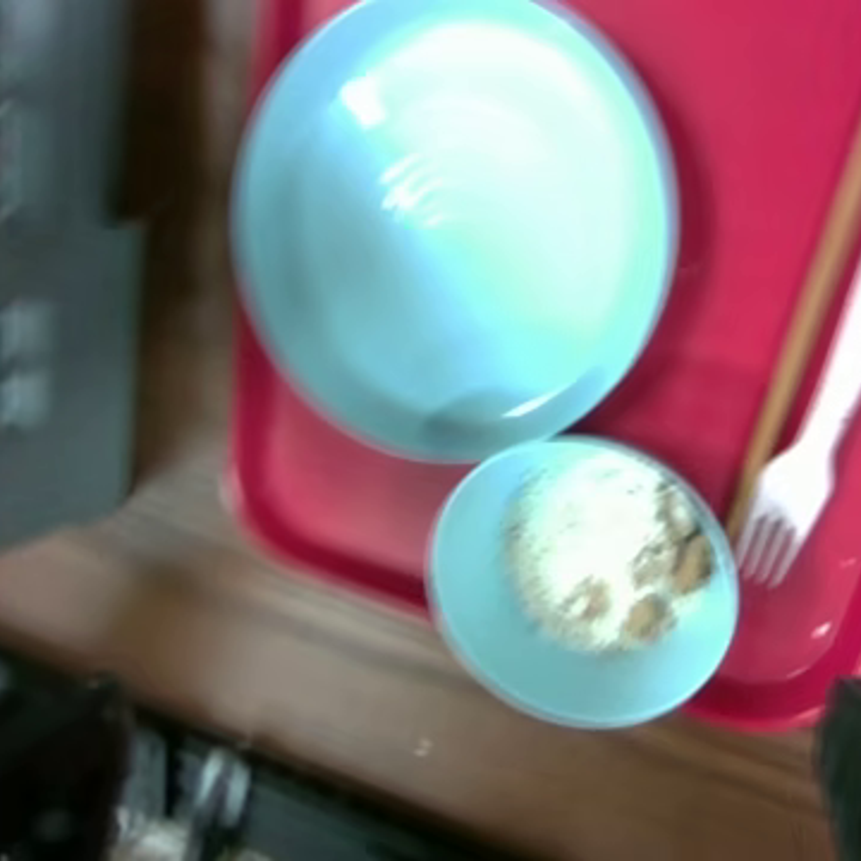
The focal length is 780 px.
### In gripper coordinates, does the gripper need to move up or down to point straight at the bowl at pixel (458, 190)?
up

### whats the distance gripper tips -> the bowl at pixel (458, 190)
10.3 in

